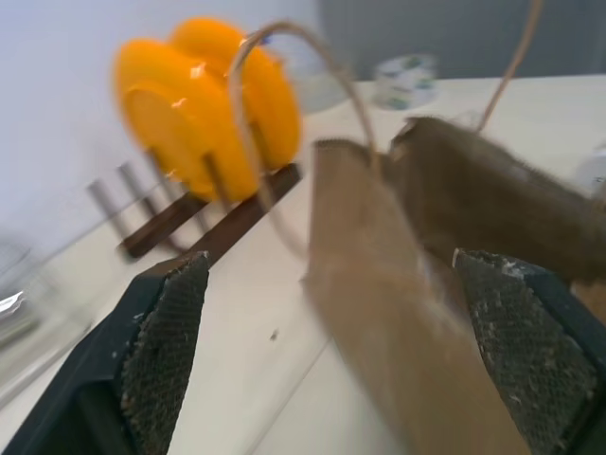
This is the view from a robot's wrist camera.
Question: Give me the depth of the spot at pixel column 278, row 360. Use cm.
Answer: roughly 26.8cm

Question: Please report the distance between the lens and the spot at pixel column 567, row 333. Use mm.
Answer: roughly 62mm

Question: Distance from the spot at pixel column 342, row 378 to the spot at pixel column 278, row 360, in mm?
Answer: roughly 49mm

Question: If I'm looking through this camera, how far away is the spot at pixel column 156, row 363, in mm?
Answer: roughly 68mm

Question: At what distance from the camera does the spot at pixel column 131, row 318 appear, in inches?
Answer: roughly 2.5in

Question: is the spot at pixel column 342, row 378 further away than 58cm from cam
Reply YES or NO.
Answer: NO

